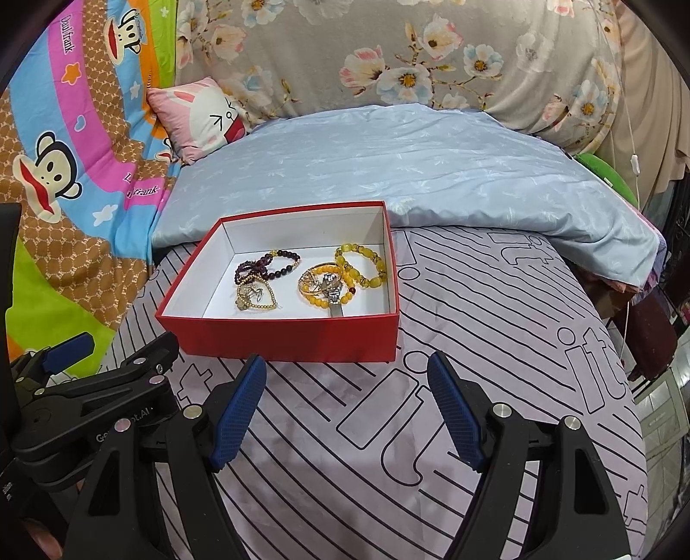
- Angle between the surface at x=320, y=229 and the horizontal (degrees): 85 deg
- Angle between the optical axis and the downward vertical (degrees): 46 deg
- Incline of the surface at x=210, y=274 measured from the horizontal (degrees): 89 deg
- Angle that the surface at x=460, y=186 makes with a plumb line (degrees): 87 deg
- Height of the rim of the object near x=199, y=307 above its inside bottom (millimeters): 63 millimeters
